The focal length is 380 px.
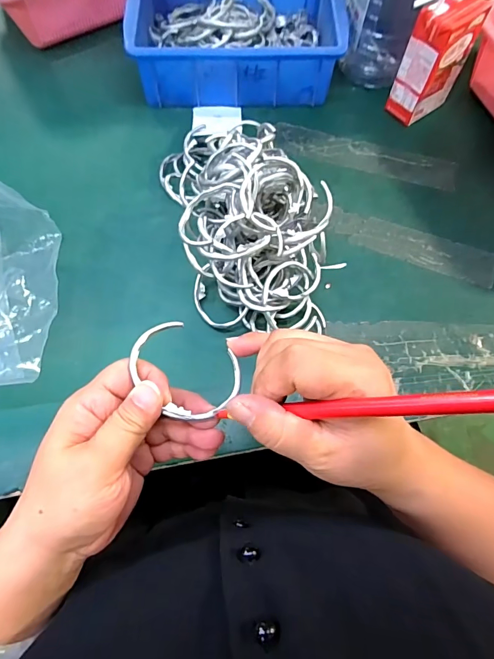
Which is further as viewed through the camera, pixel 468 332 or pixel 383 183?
pixel 383 183

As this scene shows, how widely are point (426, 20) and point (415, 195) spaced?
16.2 centimetres

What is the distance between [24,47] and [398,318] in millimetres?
595

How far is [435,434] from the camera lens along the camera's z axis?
3.492 ft

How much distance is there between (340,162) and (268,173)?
0.157m

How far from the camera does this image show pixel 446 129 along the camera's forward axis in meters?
0.468

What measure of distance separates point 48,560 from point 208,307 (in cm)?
23.8

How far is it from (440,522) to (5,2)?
654 millimetres

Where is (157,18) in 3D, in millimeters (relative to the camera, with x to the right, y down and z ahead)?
(-118, -408, 508)

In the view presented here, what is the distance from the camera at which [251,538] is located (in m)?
0.219

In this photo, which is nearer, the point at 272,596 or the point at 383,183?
the point at 272,596

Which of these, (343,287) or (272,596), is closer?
(272,596)

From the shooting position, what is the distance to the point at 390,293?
15.19 inches

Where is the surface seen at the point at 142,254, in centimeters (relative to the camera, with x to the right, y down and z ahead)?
(-10.8, -7.8, 39.8)

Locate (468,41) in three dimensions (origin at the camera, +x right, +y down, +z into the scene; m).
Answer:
(0.232, -0.302, 0.409)

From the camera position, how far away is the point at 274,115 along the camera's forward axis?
0.472 m

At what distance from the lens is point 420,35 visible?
1.294 ft

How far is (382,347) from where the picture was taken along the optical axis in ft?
1.195

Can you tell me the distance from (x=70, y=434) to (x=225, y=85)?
429 mm

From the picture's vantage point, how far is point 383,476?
0.198 metres

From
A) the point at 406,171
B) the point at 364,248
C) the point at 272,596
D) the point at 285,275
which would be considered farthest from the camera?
the point at 406,171

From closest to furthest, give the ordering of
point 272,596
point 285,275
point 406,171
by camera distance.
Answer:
point 272,596
point 285,275
point 406,171

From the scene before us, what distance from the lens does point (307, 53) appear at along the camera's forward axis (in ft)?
1.391
